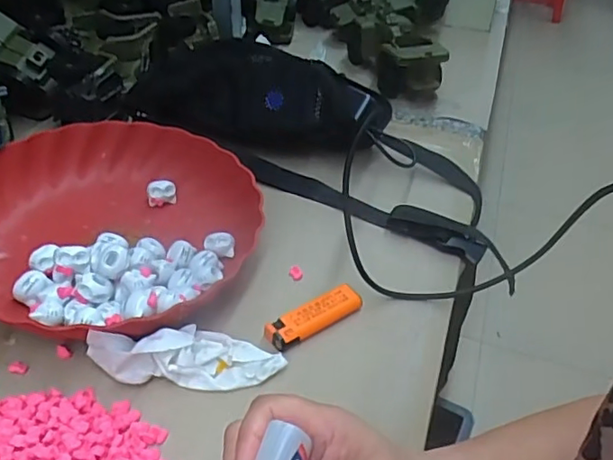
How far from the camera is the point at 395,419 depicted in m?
0.394

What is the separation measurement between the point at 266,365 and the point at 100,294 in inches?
5.24

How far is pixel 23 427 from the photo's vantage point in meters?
0.337

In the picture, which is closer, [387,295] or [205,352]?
[205,352]

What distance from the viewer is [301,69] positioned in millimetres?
585

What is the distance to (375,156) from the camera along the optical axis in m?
0.616

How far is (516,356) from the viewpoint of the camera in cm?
137.2

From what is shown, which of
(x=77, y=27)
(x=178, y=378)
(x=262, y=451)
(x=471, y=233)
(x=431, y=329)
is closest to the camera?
(x=262, y=451)

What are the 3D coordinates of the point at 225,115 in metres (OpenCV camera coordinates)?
(-0.087, -0.123, 0.611)

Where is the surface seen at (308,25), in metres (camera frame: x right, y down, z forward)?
(0.004, -0.356, 0.984)

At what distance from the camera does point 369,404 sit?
399 millimetres

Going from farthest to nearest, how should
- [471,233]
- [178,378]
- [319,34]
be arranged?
1. [319,34]
2. [471,233]
3. [178,378]

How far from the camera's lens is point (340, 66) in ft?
2.860

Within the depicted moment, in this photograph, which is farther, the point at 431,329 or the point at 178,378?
the point at 431,329

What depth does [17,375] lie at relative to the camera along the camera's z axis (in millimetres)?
398

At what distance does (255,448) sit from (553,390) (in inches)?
50.68

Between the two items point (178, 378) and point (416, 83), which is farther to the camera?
point (416, 83)

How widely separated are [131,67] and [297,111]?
0.239m

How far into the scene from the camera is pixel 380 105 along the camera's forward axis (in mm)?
607

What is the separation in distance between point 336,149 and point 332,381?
0.277 metres

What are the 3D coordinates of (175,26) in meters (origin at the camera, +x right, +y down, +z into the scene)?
(-0.175, -0.271, 0.752)

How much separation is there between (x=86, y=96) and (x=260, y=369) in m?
0.380

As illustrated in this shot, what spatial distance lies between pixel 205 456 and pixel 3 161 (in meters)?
0.318
